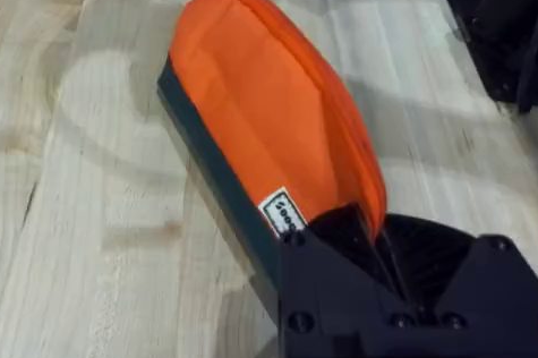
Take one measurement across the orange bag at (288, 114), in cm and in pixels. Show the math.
Real size ≈ 7.4 cm
Opposite edges: (228, 162), (336, 77)
Size in pixels = √((336 − 228)² + (162 − 77)²) = 137 px
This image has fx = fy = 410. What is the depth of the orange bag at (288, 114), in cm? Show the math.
Distance = focal length × real size ÷ size in pixels = 410 × 7.4 ÷ 137 = 22.1 cm
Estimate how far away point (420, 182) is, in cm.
33.1
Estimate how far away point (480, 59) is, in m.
0.424
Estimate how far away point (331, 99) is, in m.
0.200
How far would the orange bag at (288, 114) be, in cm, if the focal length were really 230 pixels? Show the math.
Distance = focal length × real size ÷ size in pixels = 230 × 7.4 ÷ 137 = 12.4 cm
